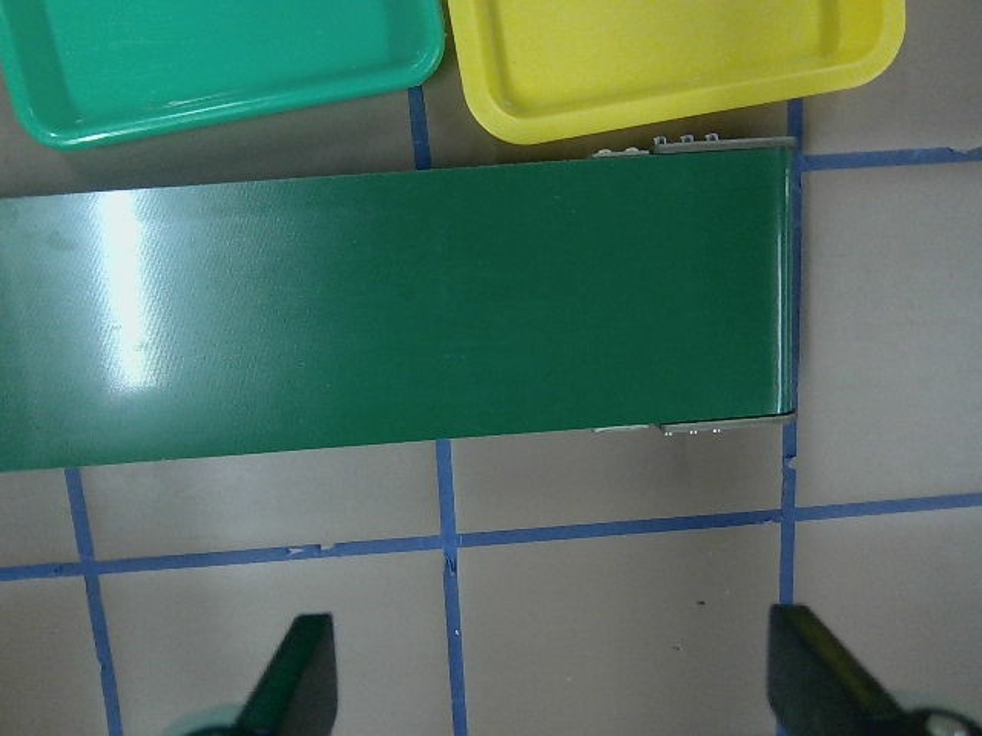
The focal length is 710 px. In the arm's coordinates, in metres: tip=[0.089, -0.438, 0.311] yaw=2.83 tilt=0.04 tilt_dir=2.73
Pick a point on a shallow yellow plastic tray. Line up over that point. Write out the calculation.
Shallow yellow plastic tray: pixel (554, 69)
Going straight down, the gripper lands at: (498, 420)
Gap right in the image ≈ 0.042 m
Gap up in the image ≈ 0.207 m
Image right, in the arm's axes = (cos(yaw), sin(yaw)) = (cos(2.83), sin(2.83)) = (-0.952, 0.307)
Image up, in the arm's axes = (-sin(yaw), cos(yaw)) = (-0.307, -0.952)
Move = gap right × image right + gap up × image up = 0.042 × (-0.952, 0.307) + 0.207 × (-0.307, -0.952) = (-0.104, -0.184) m
Goal = tip + move = (0.089, -0.438) + (-0.104, -0.184) = (-0.015, -0.622) m
Distance to move = √((-0.104)² + (-0.184)²) = 0.211 m
Lined up before moving (within 0.02 m)? 0.211 ≥ 0.02, so no
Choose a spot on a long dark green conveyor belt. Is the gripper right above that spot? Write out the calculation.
Long dark green conveyor belt: pixel (602, 292)
Going straight down, the gripper lands at: (498, 420)
Gap right in the image ≈ 0.059 m
Gap up in the image ≈ 0.072 m
Image right, in the arm's axes = (cos(yaw), sin(yaw)) = (cos(2.83), sin(2.83)) = (-0.952, 0.307)
Image up, in the arm's axes = (-sin(yaw), cos(yaw)) = (-0.307, -0.952)
Move = gap right × image right + gap up × image up = 0.059 × (-0.952, 0.307) + 0.072 × (-0.307, -0.952) = (-0.078, -0.050) m
Goal = tip + move = (0.089, -0.438) + (-0.078, -0.050) = (0.011, -0.488) m
Distance to move = √((-0.078)² + (-0.050)²) = 0.093 m
Lined up (within 0.02 m)? 0.093 ≥ 0.02, so no
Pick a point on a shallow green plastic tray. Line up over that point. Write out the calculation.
Shallow green plastic tray: pixel (100, 69)
Going straight down, the gripper lands at: (498, 420)
Gap right in the image ≈ -0.232 m
Gap up in the image ≈ 0.210 m
Image right, in the arm's axes = (cos(yaw), sin(yaw)) = (cos(2.83), sin(2.83)) = (-0.952, 0.307)
Image up, in the arm's axes = (-sin(yaw), cos(yaw)) = (-0.307, -0.952)
Move = gap right × image right + gap up × image up = -0.232 × (-0.952, 0.307) + 0.210 × (-0.307, -0.952) = (0.156, -0.271) m
Goal = tip + move = (0.089, -0.438) + (0.156, -0.271) = (0.245, -0.709) m
Distance to move = √(0.156² + (-0.271)²) = 0.313 m
Lined up before moving (within 0.02 m)? 0.313 ≥ 0.02, so no
